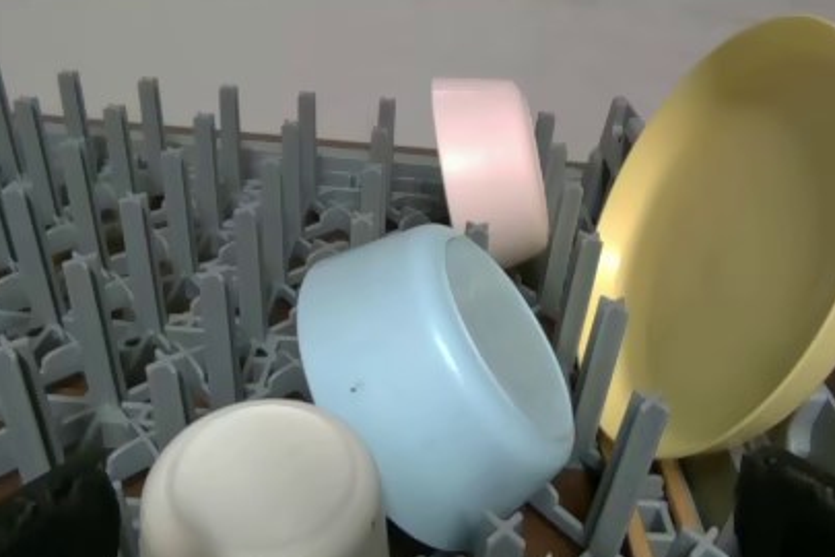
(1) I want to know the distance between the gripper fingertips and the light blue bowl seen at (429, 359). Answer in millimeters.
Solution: 103 millimeters
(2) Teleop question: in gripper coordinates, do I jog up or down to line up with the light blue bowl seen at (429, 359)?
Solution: Down
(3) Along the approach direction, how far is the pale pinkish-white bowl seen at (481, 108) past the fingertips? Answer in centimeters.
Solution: 27.4 centimeters
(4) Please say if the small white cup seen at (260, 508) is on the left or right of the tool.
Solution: Left
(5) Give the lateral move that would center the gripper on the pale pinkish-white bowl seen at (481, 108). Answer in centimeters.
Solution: Right: 3.2 centimeters
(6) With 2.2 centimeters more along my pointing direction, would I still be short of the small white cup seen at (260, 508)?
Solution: Yep
